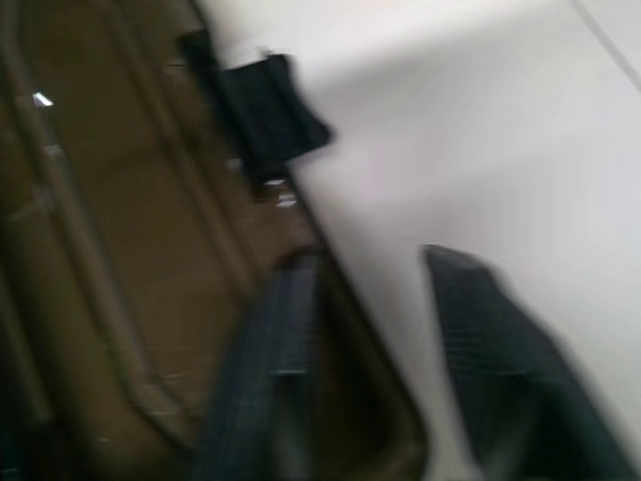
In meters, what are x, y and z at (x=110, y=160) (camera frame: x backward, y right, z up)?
(-0.107, -0.056, 0.022)

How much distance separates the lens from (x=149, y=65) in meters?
0.116

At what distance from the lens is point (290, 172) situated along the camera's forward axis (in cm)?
11.1

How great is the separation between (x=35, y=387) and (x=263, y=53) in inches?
4.22

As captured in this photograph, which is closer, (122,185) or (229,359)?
(229,359)

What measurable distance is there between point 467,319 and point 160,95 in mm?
101

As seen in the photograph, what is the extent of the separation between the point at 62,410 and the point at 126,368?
0.61 inches

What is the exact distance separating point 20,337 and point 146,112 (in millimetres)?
66

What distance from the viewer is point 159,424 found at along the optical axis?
8.3cm

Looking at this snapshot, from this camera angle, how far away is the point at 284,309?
0.238 ft

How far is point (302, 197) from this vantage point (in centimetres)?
11.0

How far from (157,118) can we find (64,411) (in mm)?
77

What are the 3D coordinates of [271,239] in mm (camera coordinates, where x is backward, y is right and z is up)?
(-104, -12, 0)

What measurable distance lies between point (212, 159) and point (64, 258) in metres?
0.045

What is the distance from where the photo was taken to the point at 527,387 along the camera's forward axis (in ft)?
0.199

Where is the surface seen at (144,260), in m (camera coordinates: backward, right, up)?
(-0.099, -0.043, -0.005)

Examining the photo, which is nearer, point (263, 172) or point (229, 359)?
point (229, 359)

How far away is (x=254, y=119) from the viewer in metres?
0.110

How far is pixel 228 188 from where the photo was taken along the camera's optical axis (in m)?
0.108

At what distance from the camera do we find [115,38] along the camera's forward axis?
0.117 metres

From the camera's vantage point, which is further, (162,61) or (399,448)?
(162,61)
